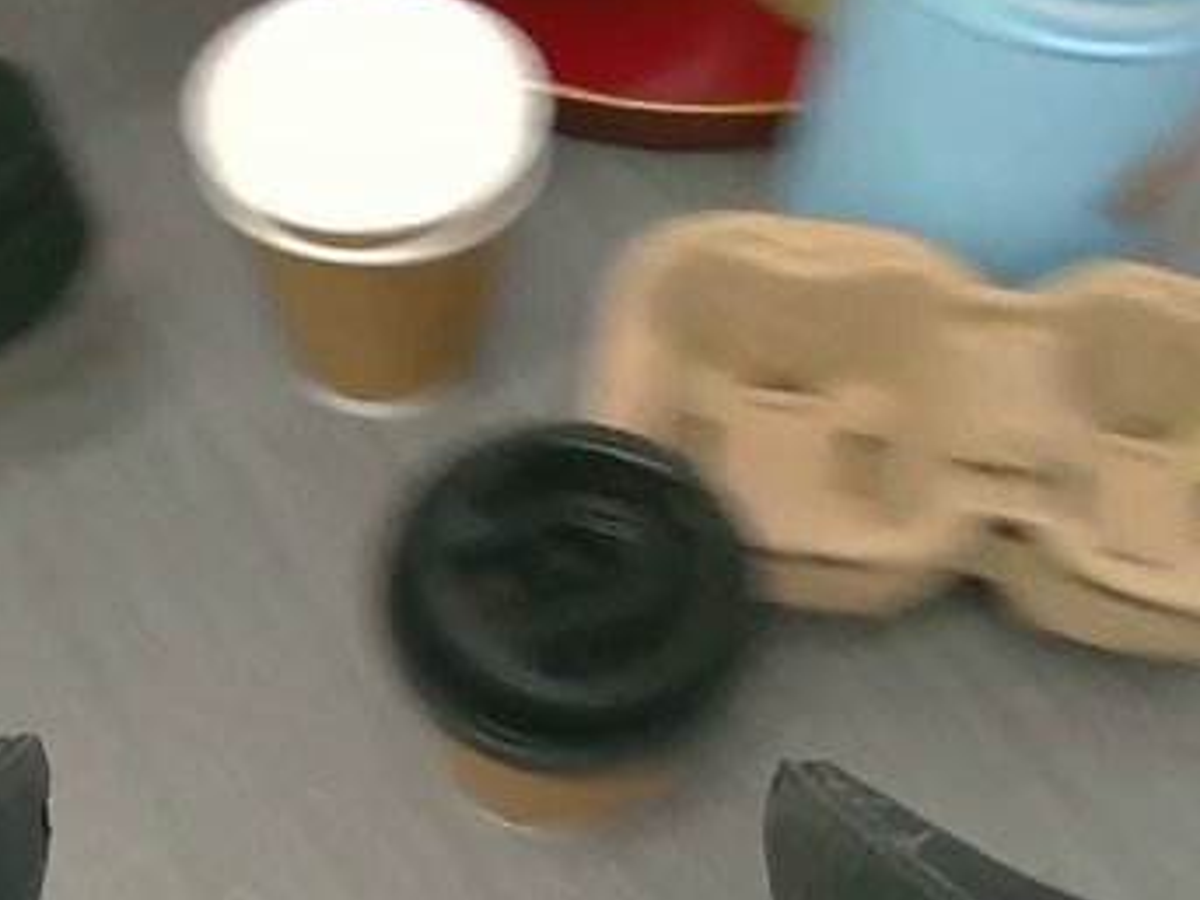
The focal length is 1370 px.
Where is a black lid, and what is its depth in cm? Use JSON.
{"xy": [565, 569], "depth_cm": 30.2}
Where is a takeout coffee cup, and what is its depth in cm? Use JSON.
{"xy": [369, 120], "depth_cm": 35.8}
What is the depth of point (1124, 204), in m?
0.379
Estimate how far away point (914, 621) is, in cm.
40.7
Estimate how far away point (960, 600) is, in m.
0.410
